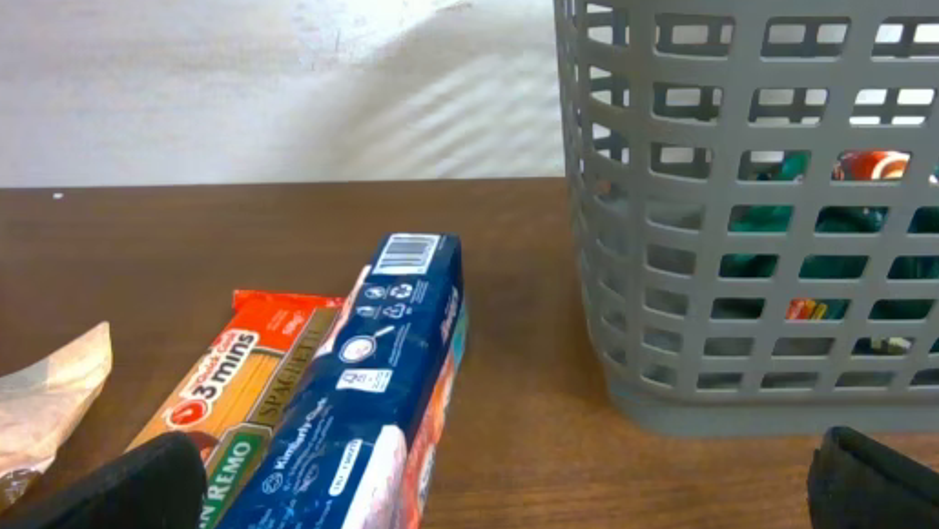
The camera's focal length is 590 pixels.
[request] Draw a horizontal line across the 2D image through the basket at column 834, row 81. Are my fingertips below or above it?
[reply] below
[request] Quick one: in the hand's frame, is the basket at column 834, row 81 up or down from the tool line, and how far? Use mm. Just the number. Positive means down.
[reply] -39
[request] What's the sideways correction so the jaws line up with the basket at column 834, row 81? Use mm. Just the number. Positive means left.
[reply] -101
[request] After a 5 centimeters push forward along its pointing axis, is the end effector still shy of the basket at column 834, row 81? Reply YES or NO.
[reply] YES
